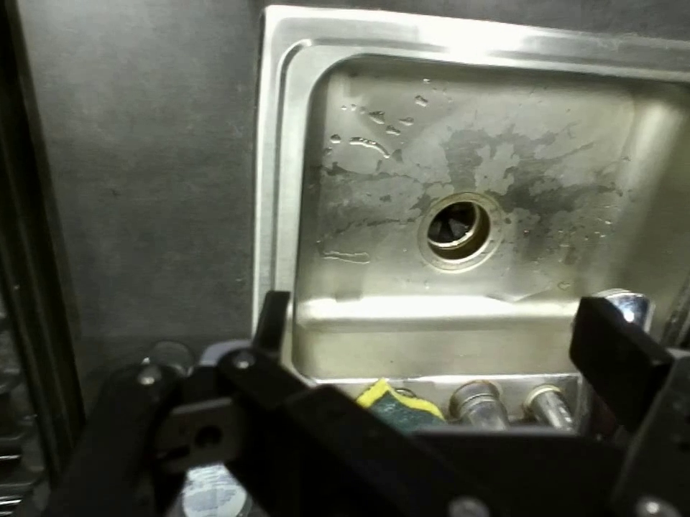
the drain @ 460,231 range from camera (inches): 27.7
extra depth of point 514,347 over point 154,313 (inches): 7.4
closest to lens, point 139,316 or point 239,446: point 239,446
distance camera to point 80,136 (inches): 16.7
